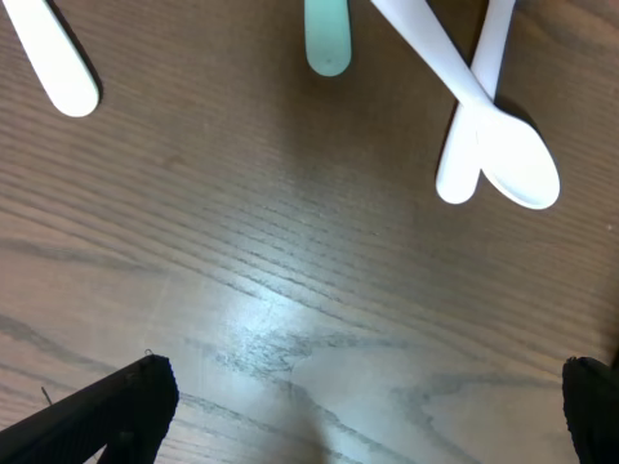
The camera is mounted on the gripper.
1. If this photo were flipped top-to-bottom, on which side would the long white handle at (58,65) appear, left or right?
left
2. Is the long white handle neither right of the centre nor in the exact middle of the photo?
yes
